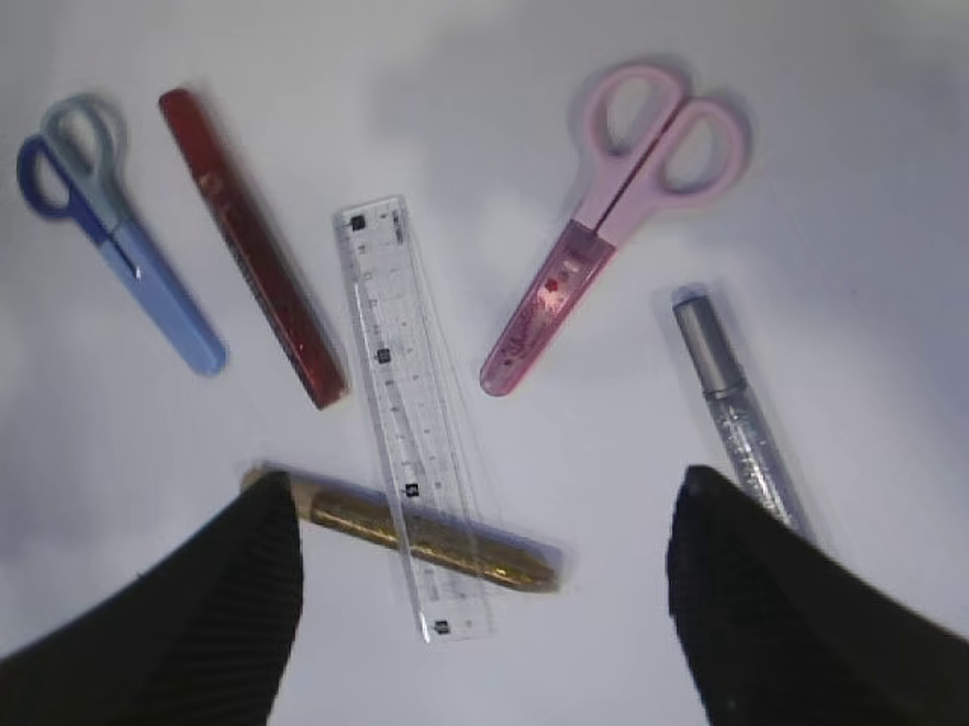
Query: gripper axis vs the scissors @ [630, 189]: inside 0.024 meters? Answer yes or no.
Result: No.
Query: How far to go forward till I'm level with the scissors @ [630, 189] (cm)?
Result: Approx. 13.7 centimeters.
